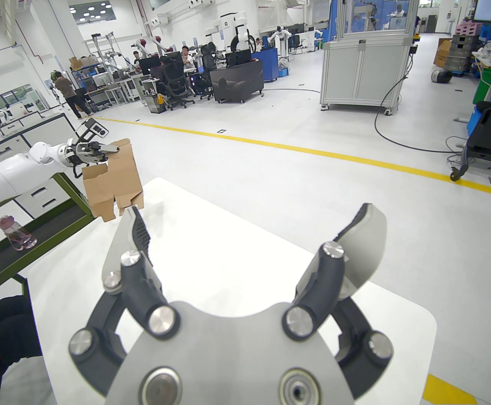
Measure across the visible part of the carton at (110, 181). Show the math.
True size ≈ 14.5 cm
Opposite edges: (85, 188), (138, 174)
Size in pixels = √((138 − 85)² + (188 − 174)²) = 55 px
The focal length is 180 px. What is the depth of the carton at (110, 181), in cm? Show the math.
Distance = focal length × true size ÷ size in pixels = 180 × 14.5 ÷ 55 = 47.5 cm
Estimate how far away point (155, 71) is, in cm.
324.4
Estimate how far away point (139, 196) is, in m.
0.531
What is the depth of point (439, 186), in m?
1.355
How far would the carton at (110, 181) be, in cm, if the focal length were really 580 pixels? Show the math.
Distance = focal length × true size ÷ size in pixels = 580 × 14.5 ÷ 55 = 152.9 cm
